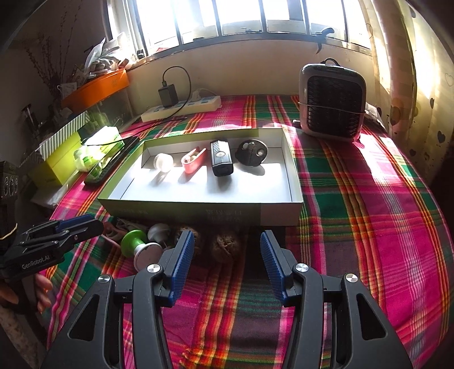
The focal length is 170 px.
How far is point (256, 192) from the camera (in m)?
0.203
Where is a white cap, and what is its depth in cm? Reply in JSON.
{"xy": [163, 163], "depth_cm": 24.8}
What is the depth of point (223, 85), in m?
0.507
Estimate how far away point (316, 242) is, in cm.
14.7
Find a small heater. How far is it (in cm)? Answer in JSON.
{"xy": [331, 91], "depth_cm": 20.1}
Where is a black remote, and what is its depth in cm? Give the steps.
Location: (221, 159)
Opposite edges: (211, 160), (230, 156)
Size in pixels = sqrt((230 - 211)^2 + (160 - 156)^2) = 19 px
Real size ≈ 2.6 cm
Distance from the camera = focal length * real size / size in pixels = 170 * 2.6 / 19 = 23.3 cm
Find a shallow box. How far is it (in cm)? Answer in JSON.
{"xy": [264, 195], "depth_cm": 19.9}
